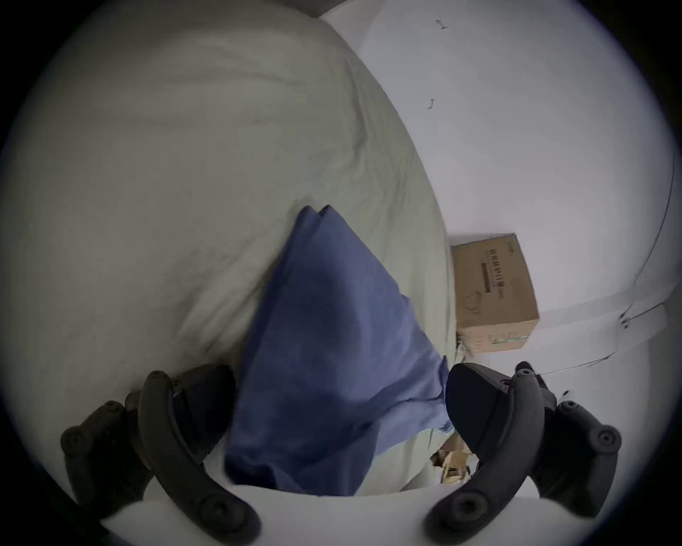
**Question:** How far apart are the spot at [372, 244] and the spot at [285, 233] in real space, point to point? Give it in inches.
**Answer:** 5.0

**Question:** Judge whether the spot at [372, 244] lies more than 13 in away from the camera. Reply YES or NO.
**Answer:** NO

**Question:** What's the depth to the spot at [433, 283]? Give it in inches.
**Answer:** 19.9

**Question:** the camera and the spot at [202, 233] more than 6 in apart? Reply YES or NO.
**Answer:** NO

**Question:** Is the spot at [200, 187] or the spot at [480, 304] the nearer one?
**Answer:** spot at [200, 187]

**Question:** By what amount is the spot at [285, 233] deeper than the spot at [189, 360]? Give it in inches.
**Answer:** 2.3

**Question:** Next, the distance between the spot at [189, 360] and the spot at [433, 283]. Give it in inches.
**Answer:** 21.1

